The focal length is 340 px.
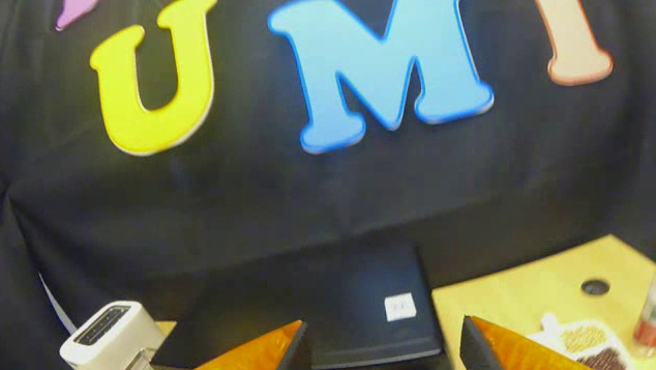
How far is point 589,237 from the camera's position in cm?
51.7

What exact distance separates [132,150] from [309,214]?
37.0cm

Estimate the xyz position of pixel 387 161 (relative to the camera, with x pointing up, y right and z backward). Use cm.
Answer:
(4.5, 9.7, -53.5)

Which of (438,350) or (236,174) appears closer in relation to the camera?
(438,350)

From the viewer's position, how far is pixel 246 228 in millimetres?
589

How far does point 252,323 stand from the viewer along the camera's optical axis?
352mm

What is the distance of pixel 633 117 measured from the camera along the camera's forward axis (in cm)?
43.6

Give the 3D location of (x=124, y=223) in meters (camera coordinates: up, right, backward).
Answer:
(-0.087, -0.428, -0.587)

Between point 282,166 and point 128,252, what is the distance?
1.327 feet

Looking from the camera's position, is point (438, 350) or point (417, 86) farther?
point (417, 86)

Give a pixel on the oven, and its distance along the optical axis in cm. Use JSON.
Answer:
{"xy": [333, 326], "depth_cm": 31.5}

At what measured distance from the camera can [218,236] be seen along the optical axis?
596 mm

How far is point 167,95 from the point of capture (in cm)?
52.5

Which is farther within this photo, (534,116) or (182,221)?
(182,221)

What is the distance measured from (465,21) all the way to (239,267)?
0.656 m

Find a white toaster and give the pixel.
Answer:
[105,341]

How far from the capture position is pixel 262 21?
491 mm

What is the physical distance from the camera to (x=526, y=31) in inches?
17.40

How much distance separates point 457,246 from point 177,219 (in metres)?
0.530
